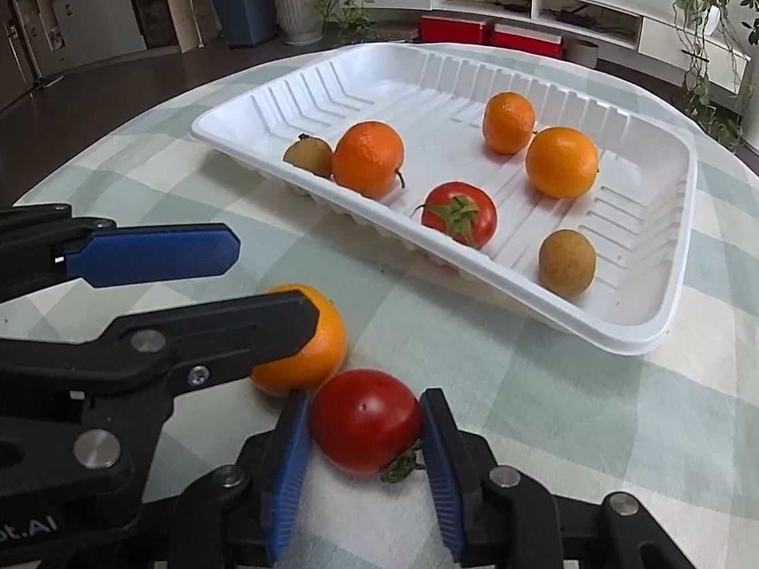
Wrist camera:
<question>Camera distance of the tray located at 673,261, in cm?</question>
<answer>I'd estimate 12.5 centimeters.</answer>
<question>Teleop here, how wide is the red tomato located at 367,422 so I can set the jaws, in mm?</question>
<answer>Best guess: 30 millimeters.</answer>
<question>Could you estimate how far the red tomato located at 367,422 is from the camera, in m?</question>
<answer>Roughly 0.104 meters from the viewpoint.</answer>
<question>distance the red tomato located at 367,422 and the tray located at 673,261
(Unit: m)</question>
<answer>Roughly 0.131 meters.</answer>
